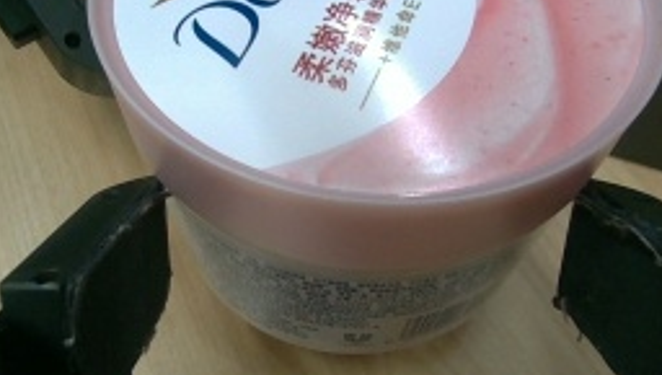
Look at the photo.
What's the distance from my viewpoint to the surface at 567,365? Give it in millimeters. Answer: 152
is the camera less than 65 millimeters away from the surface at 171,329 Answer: No
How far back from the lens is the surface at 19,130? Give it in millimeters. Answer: 187
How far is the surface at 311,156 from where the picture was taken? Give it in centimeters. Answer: 6
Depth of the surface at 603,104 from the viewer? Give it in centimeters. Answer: 7
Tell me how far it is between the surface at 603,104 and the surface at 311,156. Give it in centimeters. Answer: 4
